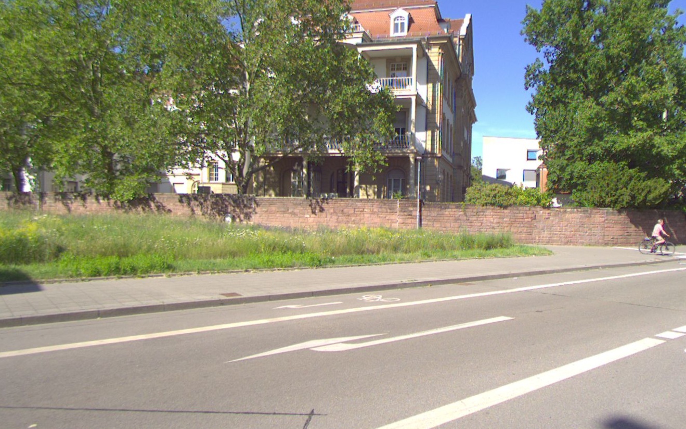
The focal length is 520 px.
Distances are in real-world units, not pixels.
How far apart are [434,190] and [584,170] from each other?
489 inches

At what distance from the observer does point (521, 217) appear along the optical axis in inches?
1173

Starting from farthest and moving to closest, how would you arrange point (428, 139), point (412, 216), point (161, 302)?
1. point (428, 139)
2. point (412, 216)
3. point (161, 302)

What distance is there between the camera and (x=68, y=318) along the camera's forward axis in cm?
790

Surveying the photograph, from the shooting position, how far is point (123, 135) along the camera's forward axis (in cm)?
2898

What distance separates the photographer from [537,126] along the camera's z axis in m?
39.7

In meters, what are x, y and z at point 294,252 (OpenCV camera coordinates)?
(-1.36, 1.03, 14.81)

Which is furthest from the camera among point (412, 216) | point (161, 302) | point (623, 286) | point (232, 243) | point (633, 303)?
point (412, 216)

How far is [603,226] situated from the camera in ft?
102

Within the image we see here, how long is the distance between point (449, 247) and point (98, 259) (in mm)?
12885

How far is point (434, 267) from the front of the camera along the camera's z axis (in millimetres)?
14949

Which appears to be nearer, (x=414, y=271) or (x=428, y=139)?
(x=414, y=271)

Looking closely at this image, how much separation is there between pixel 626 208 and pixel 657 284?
69.8 ft

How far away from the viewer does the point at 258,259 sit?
13546 mm

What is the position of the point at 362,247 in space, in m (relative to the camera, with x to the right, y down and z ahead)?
(0.68, 1.10, 17.74)

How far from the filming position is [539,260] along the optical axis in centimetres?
1827

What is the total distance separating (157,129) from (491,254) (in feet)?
62.5

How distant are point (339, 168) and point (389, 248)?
2981 centimetres

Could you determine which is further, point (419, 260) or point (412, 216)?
point (412, 216)

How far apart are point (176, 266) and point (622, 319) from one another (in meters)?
9.30

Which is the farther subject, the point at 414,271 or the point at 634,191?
the point at 634,191

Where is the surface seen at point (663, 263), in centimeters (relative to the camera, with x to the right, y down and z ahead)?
(1309, 190, 2045)

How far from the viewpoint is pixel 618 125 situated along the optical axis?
36903 millimetres
